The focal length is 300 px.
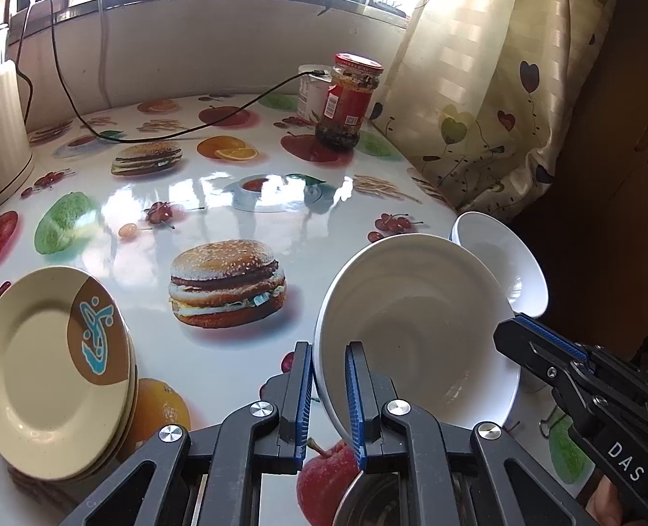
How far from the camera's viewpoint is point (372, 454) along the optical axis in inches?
2.42

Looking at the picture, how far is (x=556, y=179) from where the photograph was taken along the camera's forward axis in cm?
70.1

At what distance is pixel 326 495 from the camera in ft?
0.466

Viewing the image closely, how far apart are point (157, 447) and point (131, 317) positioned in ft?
0.531

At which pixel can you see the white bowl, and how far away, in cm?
[417,324], 14.7 cm

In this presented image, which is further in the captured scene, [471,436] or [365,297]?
[365,297]

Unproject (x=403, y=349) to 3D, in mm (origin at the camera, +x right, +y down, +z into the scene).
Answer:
(41, 44, 144)

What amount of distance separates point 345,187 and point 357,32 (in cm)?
39.1

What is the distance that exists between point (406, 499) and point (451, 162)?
573 mm

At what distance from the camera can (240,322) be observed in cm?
20.6

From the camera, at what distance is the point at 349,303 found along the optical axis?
13.1 centimetres

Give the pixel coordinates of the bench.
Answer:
(211,203)

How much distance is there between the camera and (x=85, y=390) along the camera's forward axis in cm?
12.2

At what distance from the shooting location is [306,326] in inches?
8.57

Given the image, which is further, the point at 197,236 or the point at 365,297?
the point at 197,236

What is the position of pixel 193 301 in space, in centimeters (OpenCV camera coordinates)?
(-9.8, 2.8, 20.6)

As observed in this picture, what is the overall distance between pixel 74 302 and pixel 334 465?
0.676ft

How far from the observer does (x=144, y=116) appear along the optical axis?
37.1cm

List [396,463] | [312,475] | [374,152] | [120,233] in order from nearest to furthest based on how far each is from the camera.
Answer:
[396,463] < [312,475] < [120,233] < [374,152]
